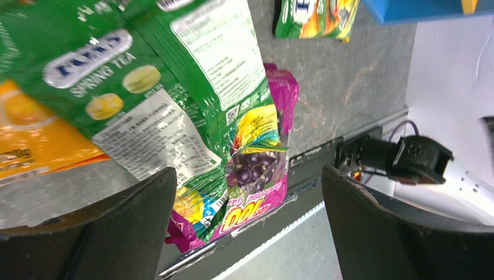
What lateral offset do the fingertips have to make up to be aligned with the orange bag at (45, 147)? Tell me briefly.
Just about 102 mm left.
